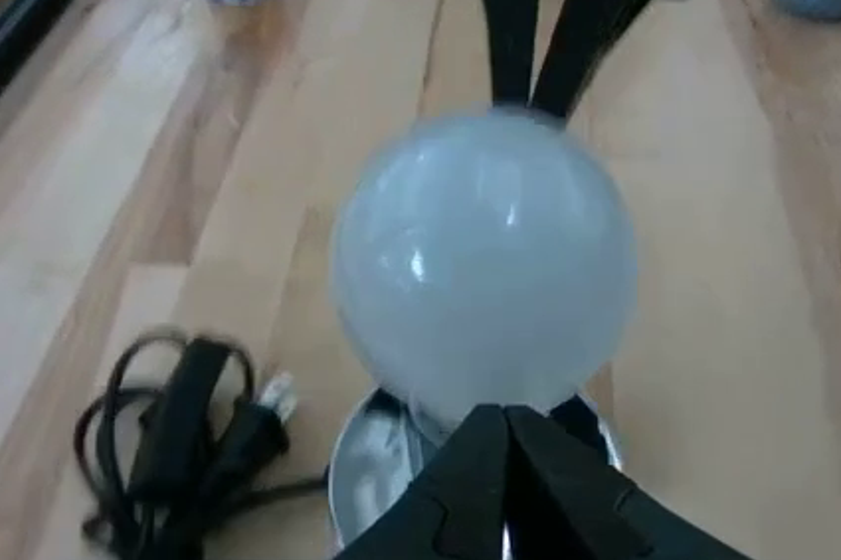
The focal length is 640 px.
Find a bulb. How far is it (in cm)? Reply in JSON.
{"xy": [485, 258], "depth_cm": 11.6}
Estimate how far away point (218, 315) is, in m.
0.269
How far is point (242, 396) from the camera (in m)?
0.241
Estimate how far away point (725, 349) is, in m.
0.254
